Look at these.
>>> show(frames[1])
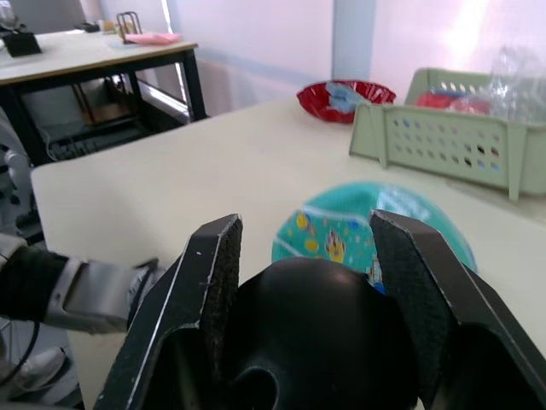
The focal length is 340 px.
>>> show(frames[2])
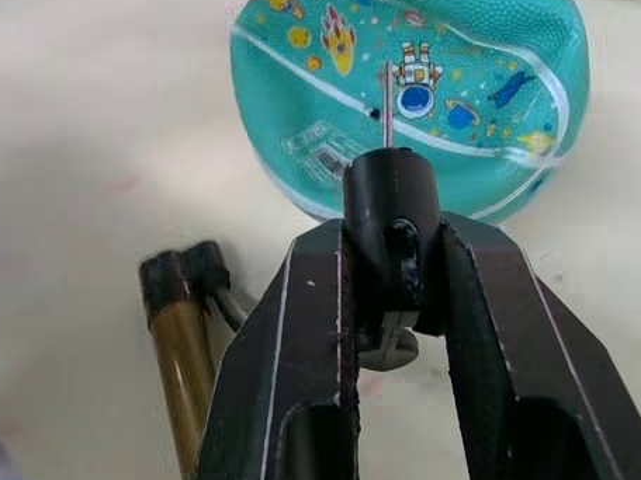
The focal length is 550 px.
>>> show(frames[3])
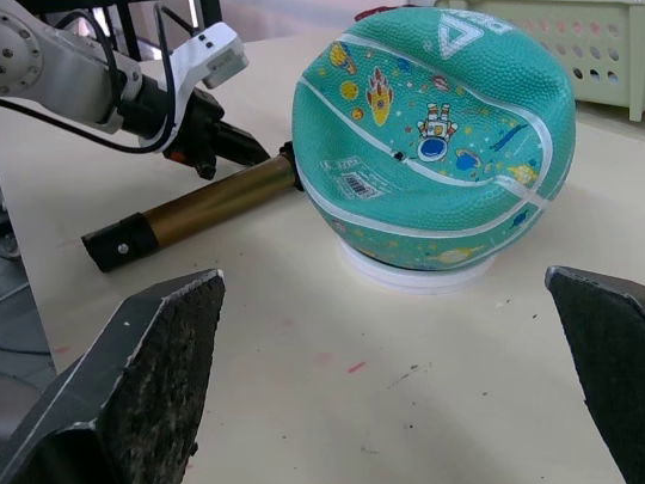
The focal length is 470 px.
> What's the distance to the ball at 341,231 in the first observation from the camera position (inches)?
~11.4 inches
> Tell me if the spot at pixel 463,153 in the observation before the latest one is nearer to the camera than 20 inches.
yep
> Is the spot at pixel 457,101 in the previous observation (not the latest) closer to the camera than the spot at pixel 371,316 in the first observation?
nope
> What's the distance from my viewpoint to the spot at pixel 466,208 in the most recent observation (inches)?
~9.2 inches
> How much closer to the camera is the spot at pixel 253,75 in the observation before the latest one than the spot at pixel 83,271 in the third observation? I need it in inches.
1.9 inches
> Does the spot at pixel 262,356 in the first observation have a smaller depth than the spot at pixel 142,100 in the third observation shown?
yep
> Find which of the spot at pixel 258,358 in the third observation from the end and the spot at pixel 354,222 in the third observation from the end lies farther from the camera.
the spot at pixel 354,222 in the third observation from the end
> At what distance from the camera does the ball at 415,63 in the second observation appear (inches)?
~10.5 inches
